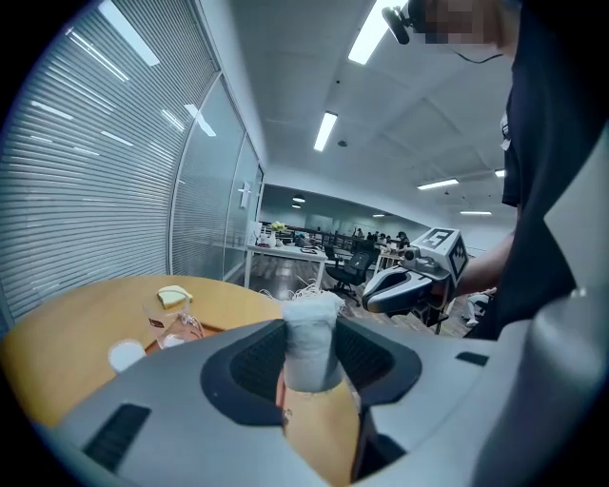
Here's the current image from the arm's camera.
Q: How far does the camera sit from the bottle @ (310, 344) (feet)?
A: Maybe 0.3 ft.
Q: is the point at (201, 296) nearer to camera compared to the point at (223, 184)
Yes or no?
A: Yes.
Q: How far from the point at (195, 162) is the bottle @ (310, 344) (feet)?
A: Just about 5.1 ft.
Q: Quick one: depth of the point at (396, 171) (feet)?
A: Around 11.5 ft.
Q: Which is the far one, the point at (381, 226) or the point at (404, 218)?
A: The point at (381, 226) is the farther one.
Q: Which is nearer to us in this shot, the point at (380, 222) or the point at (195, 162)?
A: The point at (195, 162) is nearer.
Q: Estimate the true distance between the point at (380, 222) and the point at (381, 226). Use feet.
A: ~0.5 ft
